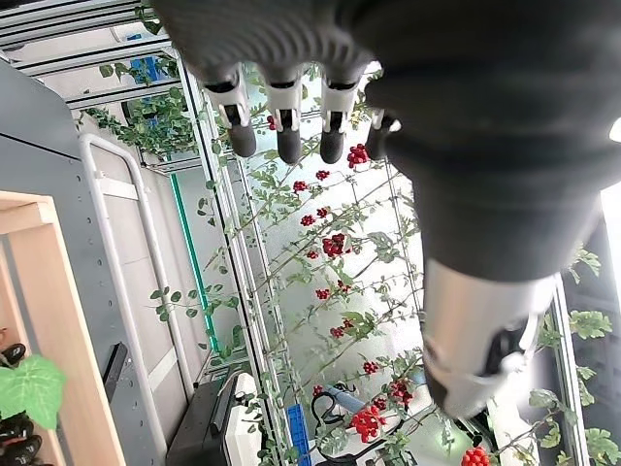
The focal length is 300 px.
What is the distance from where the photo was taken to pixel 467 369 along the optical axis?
77 mm

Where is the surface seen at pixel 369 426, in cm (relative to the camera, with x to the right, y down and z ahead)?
(15.6, 53.8, 93.4)

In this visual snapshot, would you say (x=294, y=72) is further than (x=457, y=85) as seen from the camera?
Yes

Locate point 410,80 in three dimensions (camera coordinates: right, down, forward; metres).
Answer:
(0.017, -0.031, 0.056)

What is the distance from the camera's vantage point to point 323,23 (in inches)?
2.57

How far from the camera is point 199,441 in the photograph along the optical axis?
1332 millimetres

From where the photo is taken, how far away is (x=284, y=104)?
0.470ft

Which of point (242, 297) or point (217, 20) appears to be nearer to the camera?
point (217, 20)

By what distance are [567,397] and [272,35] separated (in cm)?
133.2

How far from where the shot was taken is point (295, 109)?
0.151 m

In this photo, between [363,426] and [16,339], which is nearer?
[16,339]

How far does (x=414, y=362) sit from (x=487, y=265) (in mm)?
992

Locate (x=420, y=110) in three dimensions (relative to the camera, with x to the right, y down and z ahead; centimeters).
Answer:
(1.9, -2.7, 5.8)

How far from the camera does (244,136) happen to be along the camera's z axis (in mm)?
153

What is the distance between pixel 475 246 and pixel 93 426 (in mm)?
406

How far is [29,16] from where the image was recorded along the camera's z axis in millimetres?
789

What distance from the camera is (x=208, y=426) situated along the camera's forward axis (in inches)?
57.16

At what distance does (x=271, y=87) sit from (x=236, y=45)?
5.9cm

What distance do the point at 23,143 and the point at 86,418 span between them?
1.436ft

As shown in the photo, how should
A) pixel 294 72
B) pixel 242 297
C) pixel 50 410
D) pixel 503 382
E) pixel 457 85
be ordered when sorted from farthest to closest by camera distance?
pixel 242 297 → pixel 50 410 → pixel 294 72 → pixel 503 382 → pixel 457 85

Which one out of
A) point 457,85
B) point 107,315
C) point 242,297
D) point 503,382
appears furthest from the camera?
point 242,297

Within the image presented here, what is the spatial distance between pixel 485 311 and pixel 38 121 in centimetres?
72.3

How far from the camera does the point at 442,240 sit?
66 millimetres
